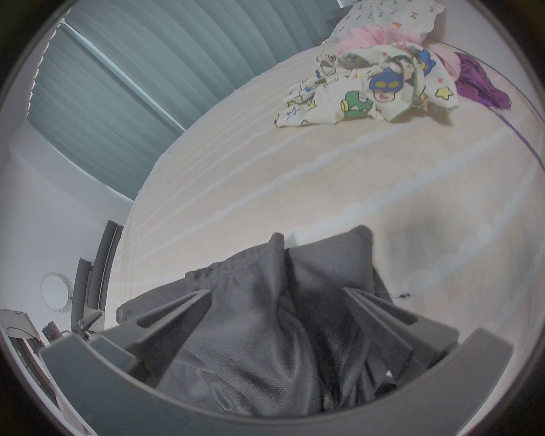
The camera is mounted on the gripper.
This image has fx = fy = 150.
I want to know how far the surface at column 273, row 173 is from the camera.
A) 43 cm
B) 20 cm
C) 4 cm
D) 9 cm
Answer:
B
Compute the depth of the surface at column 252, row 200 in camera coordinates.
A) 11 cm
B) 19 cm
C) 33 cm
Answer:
B
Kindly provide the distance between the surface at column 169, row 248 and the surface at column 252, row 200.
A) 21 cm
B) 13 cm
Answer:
A
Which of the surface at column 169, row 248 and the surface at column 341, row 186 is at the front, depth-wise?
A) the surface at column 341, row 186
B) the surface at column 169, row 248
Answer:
A
